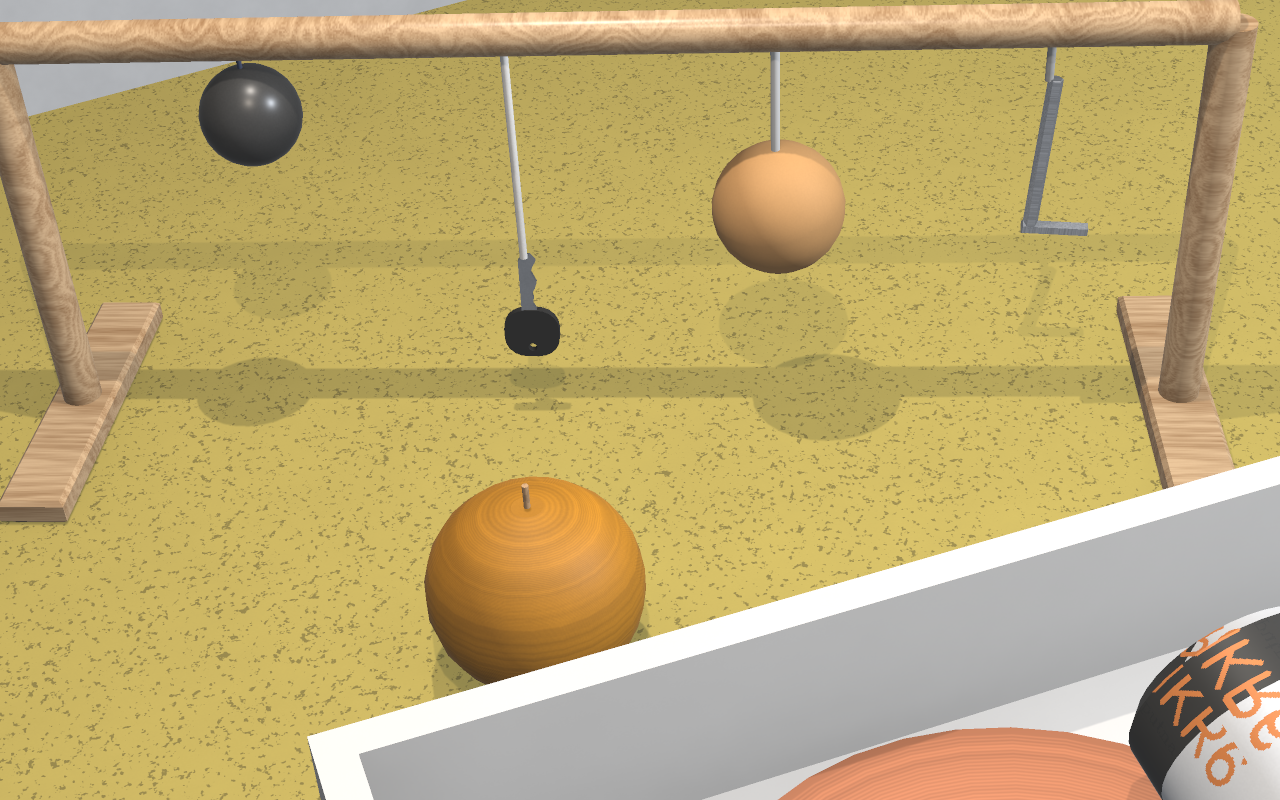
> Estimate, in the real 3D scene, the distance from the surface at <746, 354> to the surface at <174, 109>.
43.6 cm.
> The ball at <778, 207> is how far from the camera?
76.9 cm.
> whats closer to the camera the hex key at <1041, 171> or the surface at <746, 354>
The hex key at <1041, 171>.
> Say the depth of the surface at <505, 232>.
100.2 cm.
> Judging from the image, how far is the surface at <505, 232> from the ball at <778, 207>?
26.6 cm.
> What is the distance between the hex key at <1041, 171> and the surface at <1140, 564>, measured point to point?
18.0 cm.
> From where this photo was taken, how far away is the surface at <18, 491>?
82.2 cm.
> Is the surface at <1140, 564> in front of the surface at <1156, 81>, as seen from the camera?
Yes.
